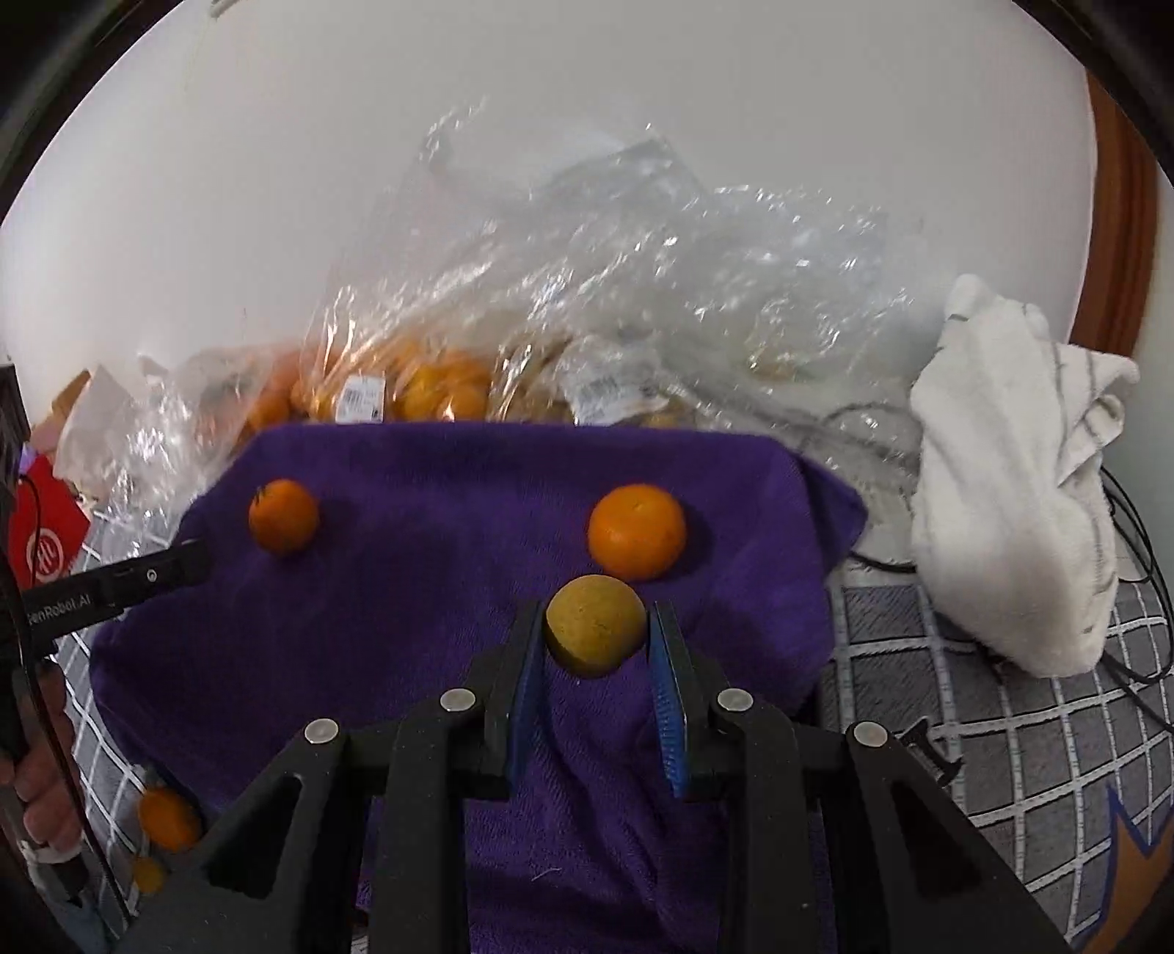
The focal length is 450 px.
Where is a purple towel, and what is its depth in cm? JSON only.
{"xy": [446, 525], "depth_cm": 21.7}
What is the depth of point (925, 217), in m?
0.224
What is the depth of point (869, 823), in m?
0.044
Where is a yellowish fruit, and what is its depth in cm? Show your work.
Position in the image: (596, 621)
Endpoints: (557, 661), (630, 588)
Size in the image = √((630 - 557)² + (661 - 588)²) = 103 px
True size ≈ 2.7 cm
Depth = focal length · true size / size in the image = 450 · 2.7 / 103 = 11.8 cm
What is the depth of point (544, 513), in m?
0.213
